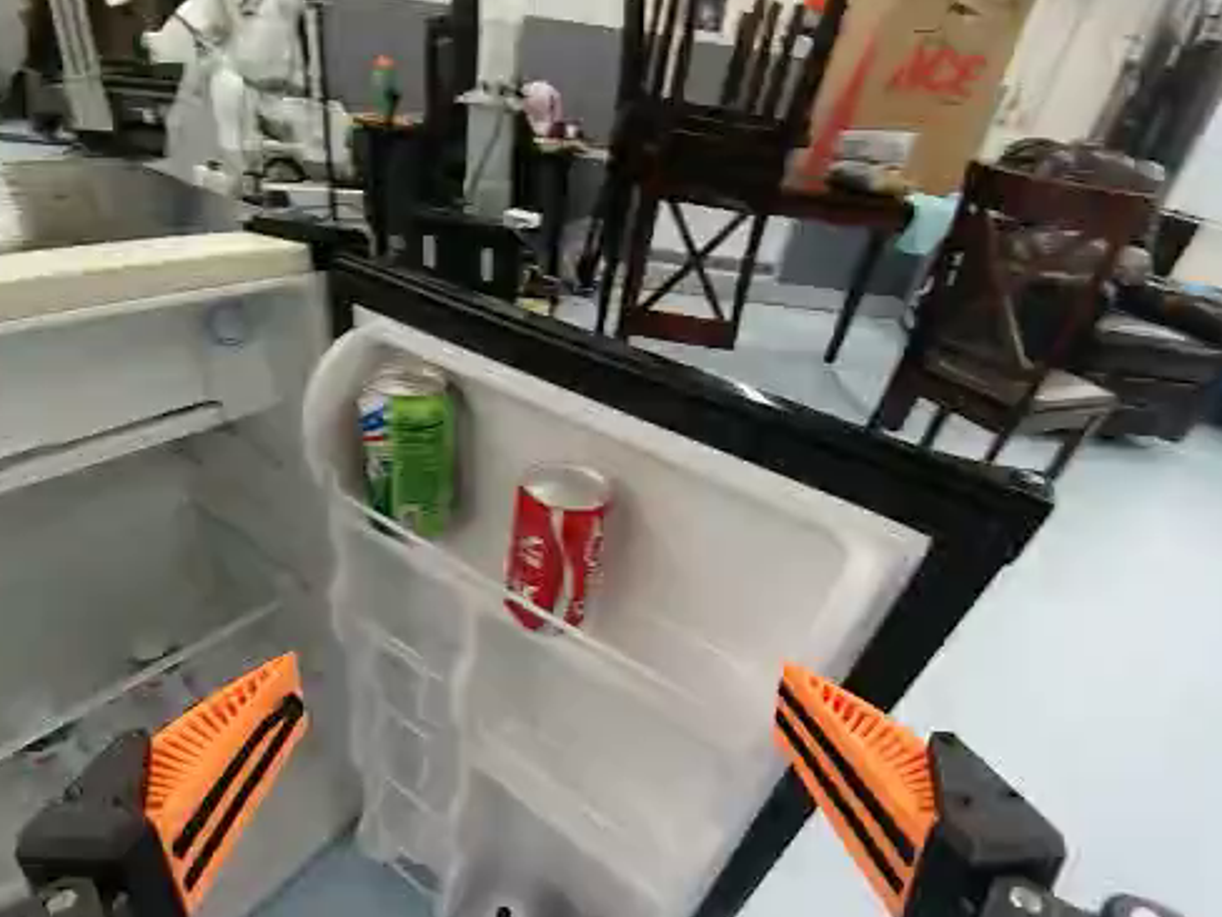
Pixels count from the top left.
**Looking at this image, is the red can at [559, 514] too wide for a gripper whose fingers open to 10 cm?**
Nope.

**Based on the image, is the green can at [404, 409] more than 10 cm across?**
Nope.

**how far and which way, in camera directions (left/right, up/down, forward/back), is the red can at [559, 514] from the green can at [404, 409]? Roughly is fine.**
10 cm to the right, 7 cm down, 5 cm back.

